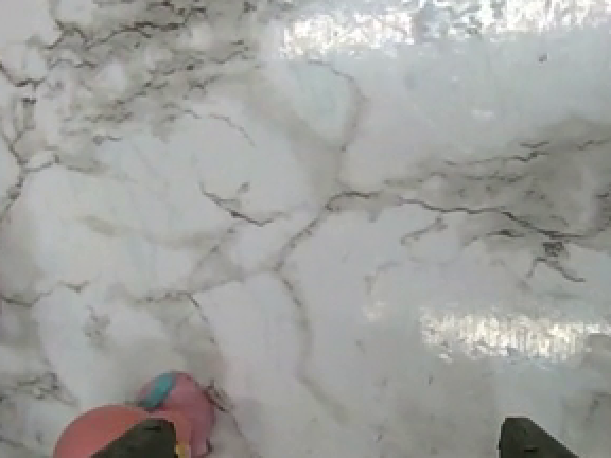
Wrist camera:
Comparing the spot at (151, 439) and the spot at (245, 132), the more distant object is the spot at (245, 132).
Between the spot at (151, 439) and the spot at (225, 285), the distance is 0.159 m.
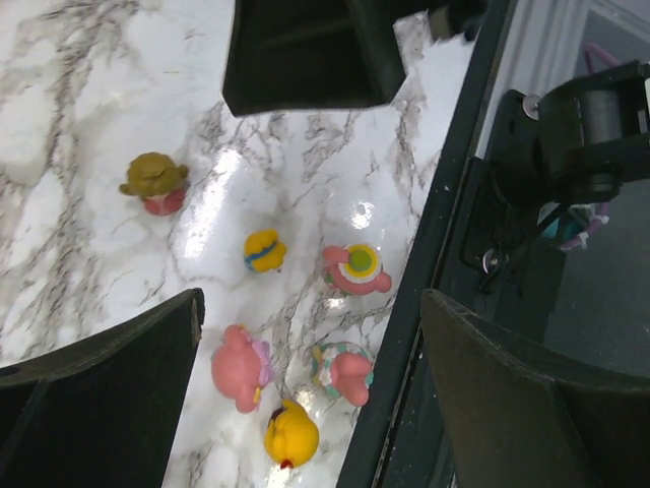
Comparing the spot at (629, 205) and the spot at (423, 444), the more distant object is the spot at (629, 205).
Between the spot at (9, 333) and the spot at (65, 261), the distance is 0.061 m.
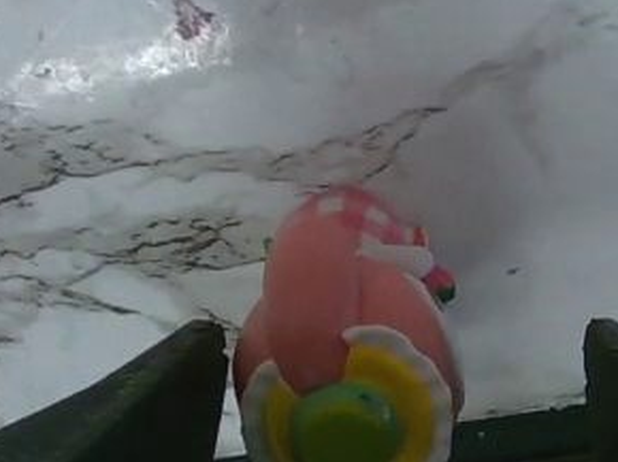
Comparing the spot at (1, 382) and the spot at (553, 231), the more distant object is the spot at (1, 382).
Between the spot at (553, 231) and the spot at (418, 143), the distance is 0.034 m.
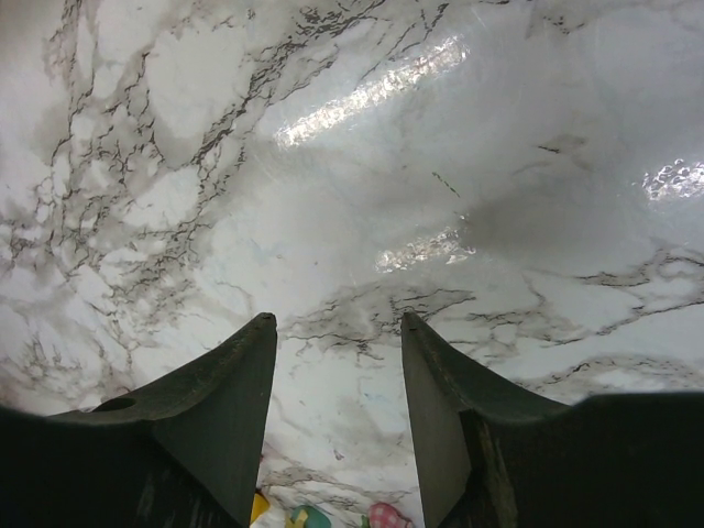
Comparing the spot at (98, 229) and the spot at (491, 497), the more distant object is the spot at (98, 229).
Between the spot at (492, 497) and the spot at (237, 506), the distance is 0.065 m.
